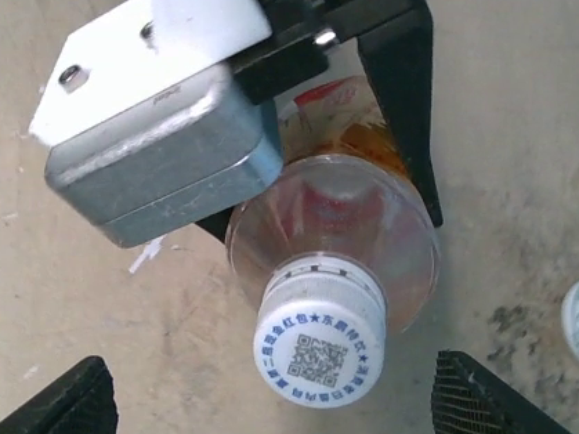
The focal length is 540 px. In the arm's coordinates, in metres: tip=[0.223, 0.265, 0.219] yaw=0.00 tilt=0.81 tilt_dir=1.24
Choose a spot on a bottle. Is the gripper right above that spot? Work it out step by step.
Bottle: at (332, 252)
Going straight down, the gripper lands at: (149, 360)
Error right in the image ~ 0.023 m
Error up in the image ~ 0.028 m
Image right, in the arm's axes = (cos(yaw), sin(yaw)) = (cos(0.00), sin(0.00)) = (1.000, 0.000)
Image up, in the arm's axes = (-sin(yaw), cos(yaw)) = (0.000, 1.000)
Move = error right * image right + error up * image up = 0.023 * (1.000, 0.000) + 0.028 * (0.000, 1.000) = (0.023, 0.028) m
New position = tip + move = (0.223, 0.265) + (0.023, 0.028) = (0.246, 0.293) m
Distance to move = sqrt(0.023**2 + 0.028**2) = 0.036 m
Lined up (within 0.02 m)? 0.036 >= 0.02, so no
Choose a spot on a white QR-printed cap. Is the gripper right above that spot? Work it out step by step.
White QR-printed cap: at (319, 335)
Going straight down, the gripper lands at: (149, 360)
Error right in the image ~ 0.016 m
Error up in the image ~ 0.008 m
Image right, in the arm's axes = (cos(yaw), sin(yaw)) = (cos(0.00), sin(0.00)) = (1.000, 0.000)
Image up, in the arm's axes = (-sin(yaw), cos(yaw)) = (0.000, 1.000)
Move = error right * image right + error up * image up = 0.016 * (1.000, 0.000) + 0.008 * (0.000, 1.000) = (0.016, 0.008) m
New position = tip + move = (0.223, 0.265) + (0.016, 0.008) = (0.239, 0.273) m
Distance to move = sqrt(0.016**2 + 0.008**2) = 0.018 m
Lined up (within 0.02 m)? 0.018 < 0.02, so yes
